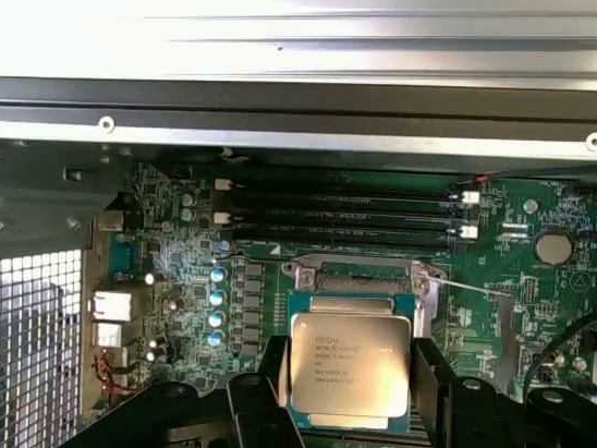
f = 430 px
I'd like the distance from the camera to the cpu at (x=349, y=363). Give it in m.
0.138 m.
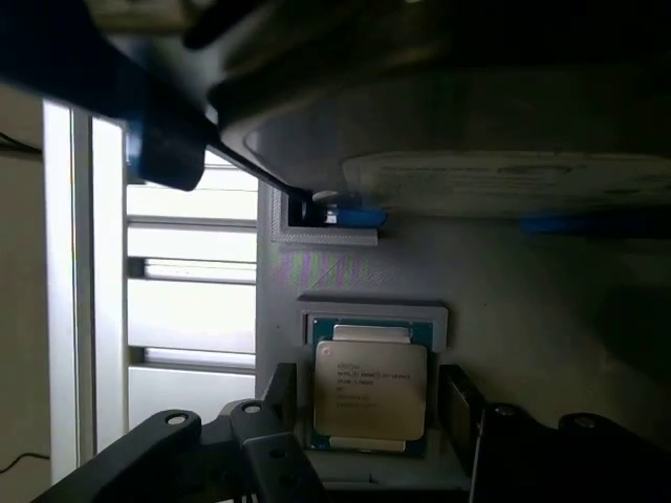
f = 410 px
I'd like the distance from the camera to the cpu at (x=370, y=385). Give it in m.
0.150 m.
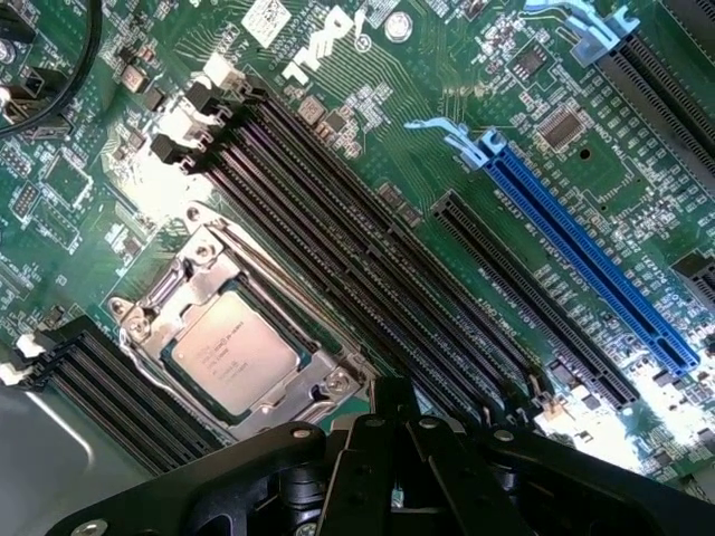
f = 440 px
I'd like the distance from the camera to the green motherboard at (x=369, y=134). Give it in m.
0.142 m.
